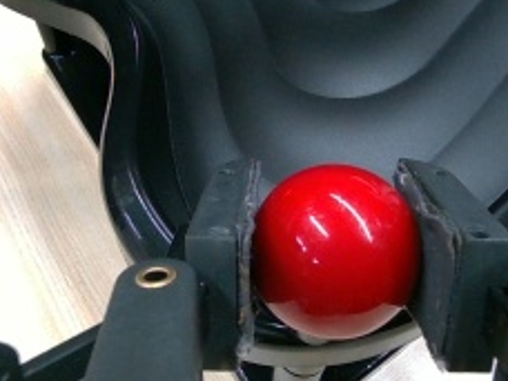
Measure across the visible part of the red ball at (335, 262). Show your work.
True size ≈ 3.2 cm
Opposite edges: (331, 339), (342, 166)
Size in the image = √((342 - 331)² + (339 - 166)²) = 173 px
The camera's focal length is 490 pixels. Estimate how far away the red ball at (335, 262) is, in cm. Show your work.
Depth = focal length · true size / size in the image = 490 · 3.2 / 173 = 9.1 cm
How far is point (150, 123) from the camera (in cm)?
14.5
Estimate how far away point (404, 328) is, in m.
0.102
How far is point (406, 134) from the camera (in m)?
0.162
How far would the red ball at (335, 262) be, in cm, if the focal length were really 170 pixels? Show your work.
Depth = focal length · true size / size in the image = 170 · 3.2 / 173 = 3.1 cm
